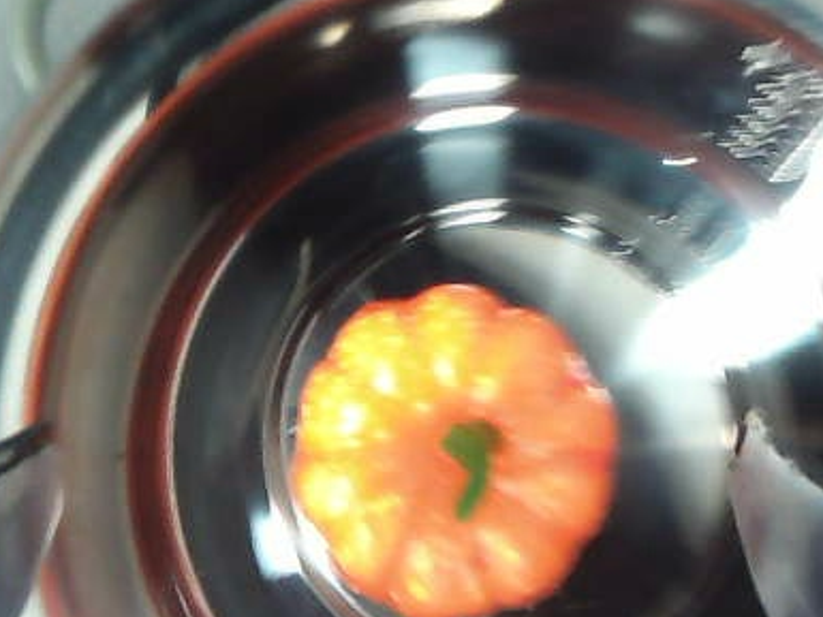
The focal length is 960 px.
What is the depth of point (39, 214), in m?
0.193
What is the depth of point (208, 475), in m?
0.244
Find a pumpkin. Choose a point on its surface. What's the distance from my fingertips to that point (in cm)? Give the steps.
Where the fingertips would meet: at (399, 450), depth ≈ 13.4 cm
Pumpkin: at (458, 453), depth ≈ 20.2 cm
Ahead = object depth - fingertip depth = 20.2 - 13.4 = 6.8 cm
Right of the fingertips ≈ 1.2 cm
Down from the fingertips ≈ 1.4 cm
Straight-line distance = √(ahead² + right² + down²) = √(6.8² + 1.2² + 1.4²) = 7.0 cm
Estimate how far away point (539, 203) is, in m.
0.276
